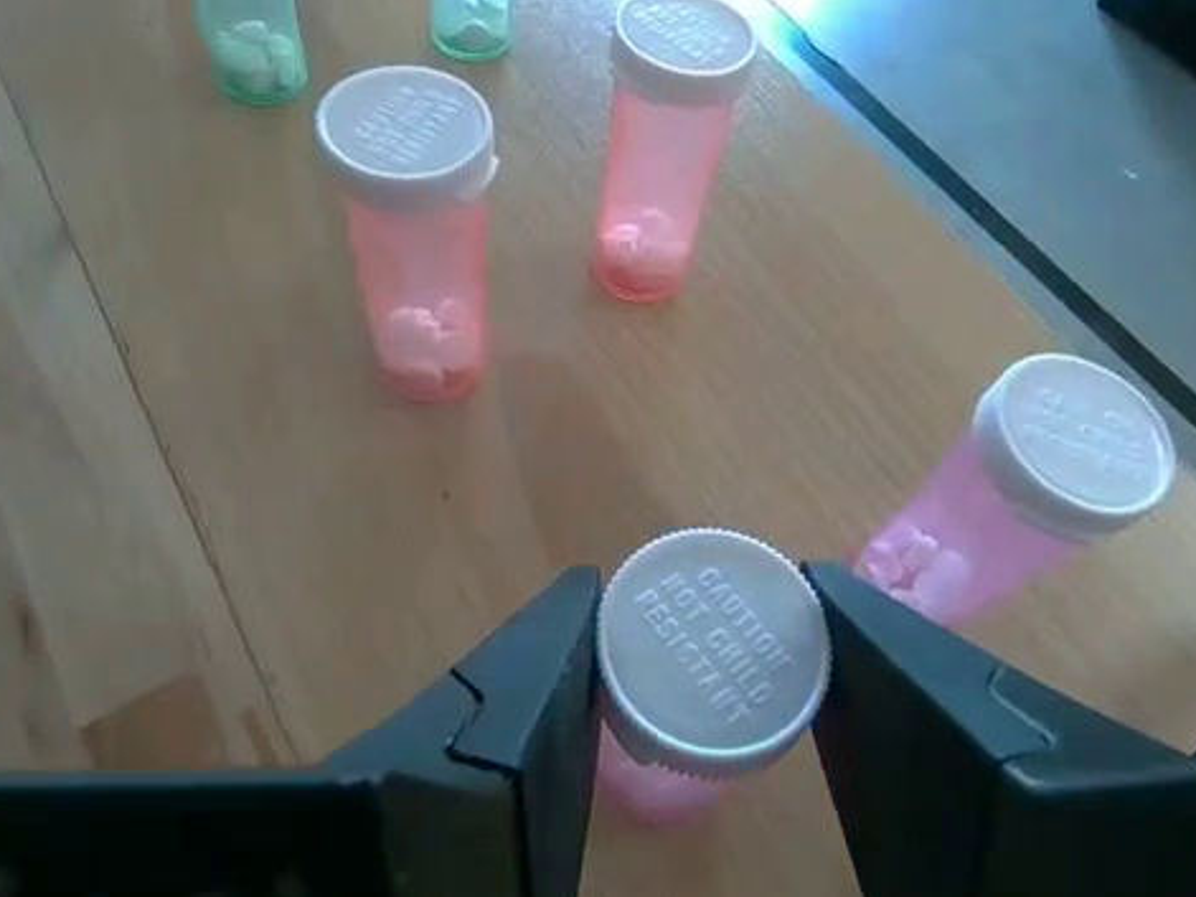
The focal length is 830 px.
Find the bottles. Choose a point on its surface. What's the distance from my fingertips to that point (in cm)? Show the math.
Where the fingertips would meet: pixel (714, 597), depth ≈ 10.9 cm
Bottles: pixel (410, 227), depth ≈ 12.8 cm
Forward = object depth - fingertip depth = 12.8 - 10.9 = 1.9 cm
Right of the fingertips ≈ -4.6 cm
Down from the fingertips ≈ -5.4 cm
Total distance = √(forward² + right² + down²) = √(1.9² + (-4.6)² + (-5.4)²) = 7.3 cm
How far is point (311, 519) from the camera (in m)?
0.156
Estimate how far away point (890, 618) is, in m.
0.087
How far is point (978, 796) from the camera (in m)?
0.063
